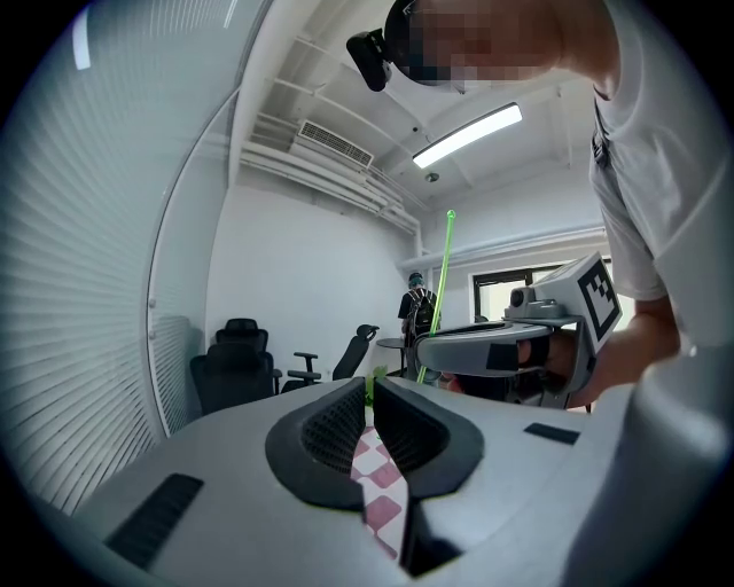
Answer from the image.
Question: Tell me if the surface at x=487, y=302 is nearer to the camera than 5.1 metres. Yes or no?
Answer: yes

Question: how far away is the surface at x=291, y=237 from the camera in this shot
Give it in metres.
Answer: 1.95 metres

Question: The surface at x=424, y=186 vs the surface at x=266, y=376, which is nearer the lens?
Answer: the surface at x=266, y=376

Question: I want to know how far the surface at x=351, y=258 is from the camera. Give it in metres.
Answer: 2.46 metres

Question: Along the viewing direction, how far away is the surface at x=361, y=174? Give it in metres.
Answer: 1.94 metres

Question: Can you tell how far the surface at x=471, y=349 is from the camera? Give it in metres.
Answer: 0.11 metres

